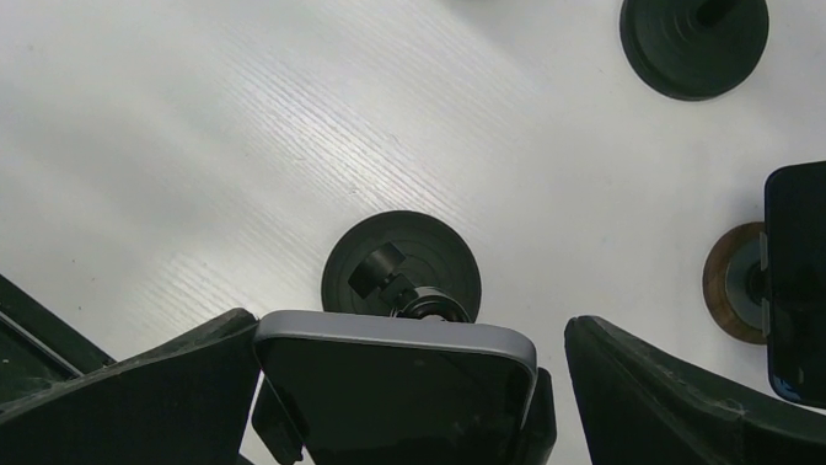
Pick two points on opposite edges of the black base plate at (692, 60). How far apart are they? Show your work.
Real span ≈ 11.0 cm
Opposite edges: (621, 28), (767, 28)
Span in the image = 767 - 621 = 146 px
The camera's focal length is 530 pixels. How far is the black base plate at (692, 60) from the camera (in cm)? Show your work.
Distance = focal length × real span / span in the image = 530 × 11.0 / 146 = 39.9 cm
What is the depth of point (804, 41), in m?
0.41
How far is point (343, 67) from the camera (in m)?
0.38
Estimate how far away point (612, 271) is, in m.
0.40
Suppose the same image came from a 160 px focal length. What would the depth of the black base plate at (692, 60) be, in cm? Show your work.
Distance = focal length × real span / span in the image = 160 × 11.0 / 146 = 12.1 cm
